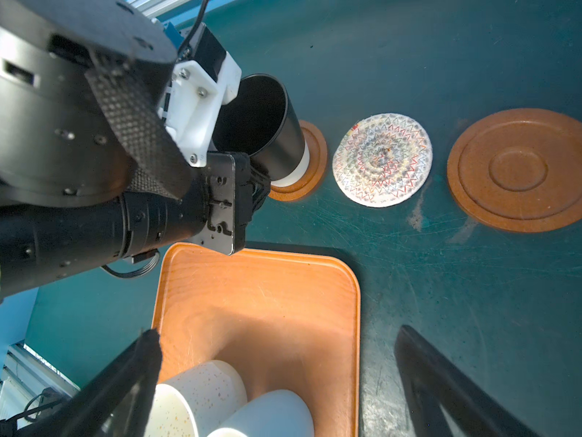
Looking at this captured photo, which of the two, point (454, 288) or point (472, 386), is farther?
point (454, 288)

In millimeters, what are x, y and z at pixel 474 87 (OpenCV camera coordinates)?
(195, -132, 270)

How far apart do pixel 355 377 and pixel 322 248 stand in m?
0.13

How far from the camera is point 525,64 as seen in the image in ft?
0.84

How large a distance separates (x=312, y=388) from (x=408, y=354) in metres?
0.23

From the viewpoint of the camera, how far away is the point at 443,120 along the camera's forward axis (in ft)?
0.91

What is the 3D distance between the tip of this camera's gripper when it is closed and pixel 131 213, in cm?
9.2

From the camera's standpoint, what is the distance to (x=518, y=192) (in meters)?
0.24

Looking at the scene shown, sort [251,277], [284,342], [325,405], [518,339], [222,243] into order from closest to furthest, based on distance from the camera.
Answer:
[222,243]
[518,339]
[325,405]
[284,342]
[251,277]

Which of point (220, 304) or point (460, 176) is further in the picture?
point (220, 304)

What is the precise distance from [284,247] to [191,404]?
180 millimetres

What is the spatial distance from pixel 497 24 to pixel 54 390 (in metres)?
0.87

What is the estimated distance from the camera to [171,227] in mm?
146

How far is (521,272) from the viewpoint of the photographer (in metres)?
0.24

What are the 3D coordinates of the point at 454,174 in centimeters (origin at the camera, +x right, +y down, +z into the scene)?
(16.4, -4.2, 25.9)

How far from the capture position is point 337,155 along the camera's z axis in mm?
311

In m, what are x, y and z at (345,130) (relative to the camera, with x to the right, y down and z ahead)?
(0.070, -0.107, 0.318)

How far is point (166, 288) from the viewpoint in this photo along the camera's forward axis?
1.286ft

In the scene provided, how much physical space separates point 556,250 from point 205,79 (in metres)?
0.31

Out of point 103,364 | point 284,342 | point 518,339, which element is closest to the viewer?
point 518,339

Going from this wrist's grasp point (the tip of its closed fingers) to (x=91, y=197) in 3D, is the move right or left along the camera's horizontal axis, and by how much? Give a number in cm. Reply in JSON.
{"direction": "left", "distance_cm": 7.2}

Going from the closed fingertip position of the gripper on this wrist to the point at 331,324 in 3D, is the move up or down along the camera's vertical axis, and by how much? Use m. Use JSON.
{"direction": "down", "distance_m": 0.065}

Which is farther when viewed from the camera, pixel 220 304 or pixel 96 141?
pixel 220 304

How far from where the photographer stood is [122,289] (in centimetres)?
43.9

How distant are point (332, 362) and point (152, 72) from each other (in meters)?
0.29

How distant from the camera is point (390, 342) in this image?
265 millimetres

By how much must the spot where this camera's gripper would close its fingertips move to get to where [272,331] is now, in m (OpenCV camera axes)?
(-0.015, 0.086, 0.215)
